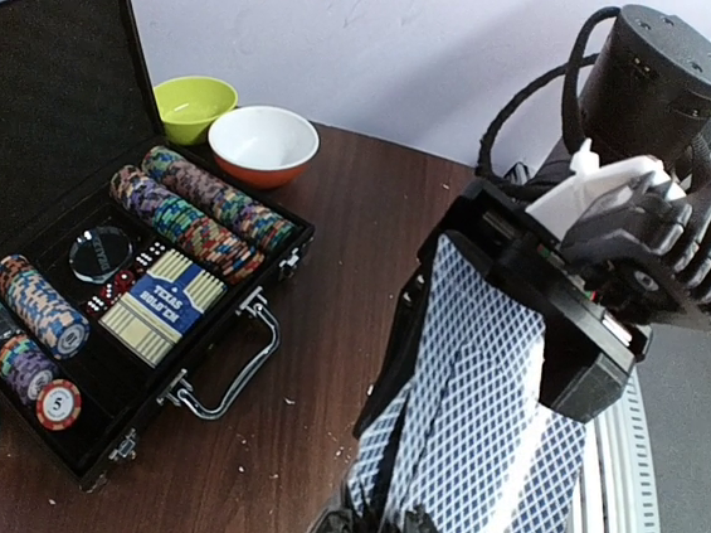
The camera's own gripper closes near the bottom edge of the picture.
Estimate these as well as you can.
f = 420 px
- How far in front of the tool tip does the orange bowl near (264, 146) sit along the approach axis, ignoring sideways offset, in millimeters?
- 418 mm.
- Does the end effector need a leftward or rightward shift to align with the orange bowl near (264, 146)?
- Left.
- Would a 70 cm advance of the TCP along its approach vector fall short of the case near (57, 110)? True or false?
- False.
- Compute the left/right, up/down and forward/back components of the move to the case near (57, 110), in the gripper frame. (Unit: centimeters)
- Left by 29.3 cm, up by 13.4 cm, forward by 26.4 cm.
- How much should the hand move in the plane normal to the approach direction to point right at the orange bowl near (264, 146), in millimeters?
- Left by 131 mm, up by 68 mm.
